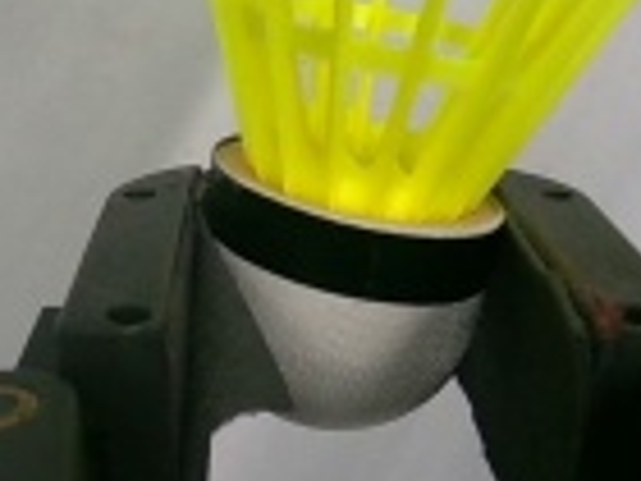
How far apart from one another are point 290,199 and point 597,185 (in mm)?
92

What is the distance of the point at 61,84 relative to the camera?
0.157 meters

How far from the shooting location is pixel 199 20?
0.525 feet

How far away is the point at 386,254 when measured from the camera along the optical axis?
3.64 inches

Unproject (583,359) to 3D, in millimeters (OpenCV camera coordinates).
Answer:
(20, 9, 78)

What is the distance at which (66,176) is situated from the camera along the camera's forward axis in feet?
0.515

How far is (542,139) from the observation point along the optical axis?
0.559 feet

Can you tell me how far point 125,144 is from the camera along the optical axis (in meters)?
0.159

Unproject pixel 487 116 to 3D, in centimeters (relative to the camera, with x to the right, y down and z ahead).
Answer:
(1.5, -1.1, 9.1)

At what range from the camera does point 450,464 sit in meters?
0.169

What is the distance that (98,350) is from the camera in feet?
0.248

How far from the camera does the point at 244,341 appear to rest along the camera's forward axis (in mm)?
99

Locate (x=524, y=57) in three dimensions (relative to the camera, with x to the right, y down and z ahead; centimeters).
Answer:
(1.8, -1.6, 9.0)
